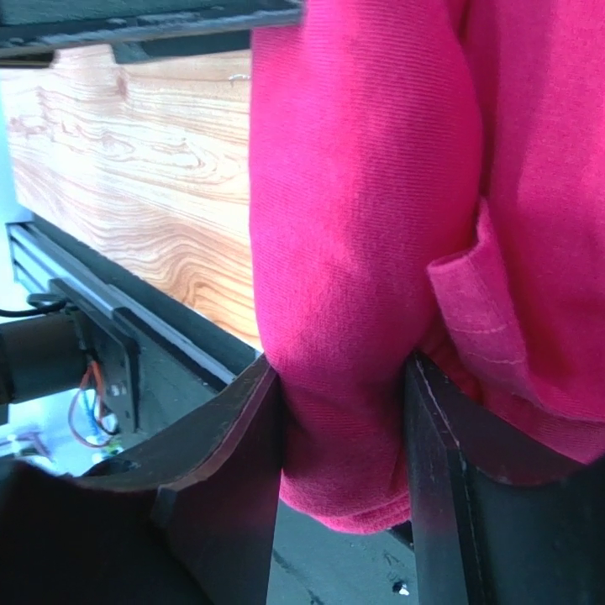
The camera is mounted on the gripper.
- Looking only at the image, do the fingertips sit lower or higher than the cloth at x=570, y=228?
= lower
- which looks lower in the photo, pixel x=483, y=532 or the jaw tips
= pixel x=483, y=532
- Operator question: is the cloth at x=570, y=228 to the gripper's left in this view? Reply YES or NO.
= NO
